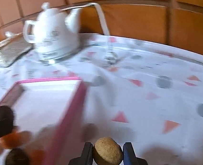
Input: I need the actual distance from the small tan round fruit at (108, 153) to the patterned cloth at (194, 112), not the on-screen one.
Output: 20.0 centimeters
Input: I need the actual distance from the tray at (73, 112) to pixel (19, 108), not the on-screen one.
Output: 14.3 centimeters
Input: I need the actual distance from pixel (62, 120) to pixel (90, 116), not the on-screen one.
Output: 4.6 centimeters
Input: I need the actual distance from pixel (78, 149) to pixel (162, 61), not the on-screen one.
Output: 29.6 centimeters
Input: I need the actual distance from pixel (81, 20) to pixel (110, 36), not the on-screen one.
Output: 15.5 centimeters
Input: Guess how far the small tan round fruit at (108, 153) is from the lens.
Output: 10.1 centimeters
